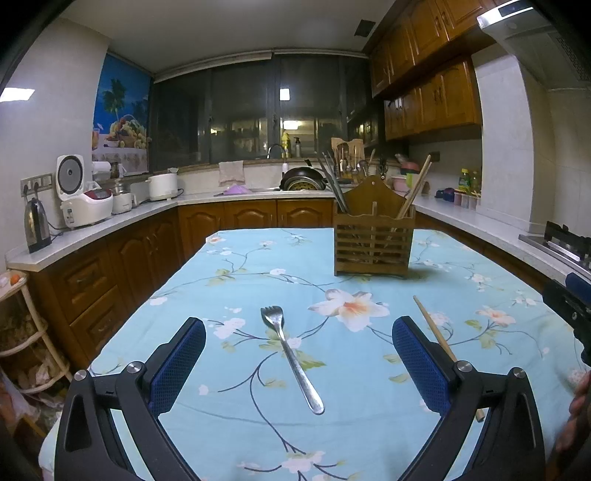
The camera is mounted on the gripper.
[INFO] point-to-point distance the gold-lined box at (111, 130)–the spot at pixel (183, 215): Not visible.
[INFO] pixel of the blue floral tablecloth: (236, 400)
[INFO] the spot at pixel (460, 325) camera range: 248 mm.
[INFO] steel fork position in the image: (290, 357)
